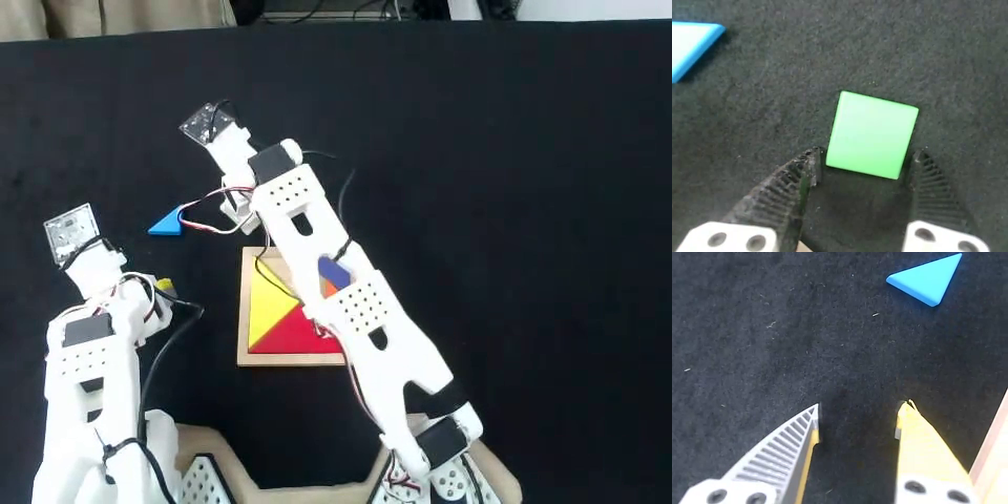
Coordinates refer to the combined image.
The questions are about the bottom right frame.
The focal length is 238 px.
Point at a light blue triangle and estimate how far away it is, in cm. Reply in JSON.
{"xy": [926, 280], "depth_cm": 13.8}
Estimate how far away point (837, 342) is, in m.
0.138
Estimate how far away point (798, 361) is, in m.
0.136
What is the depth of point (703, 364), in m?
0.131
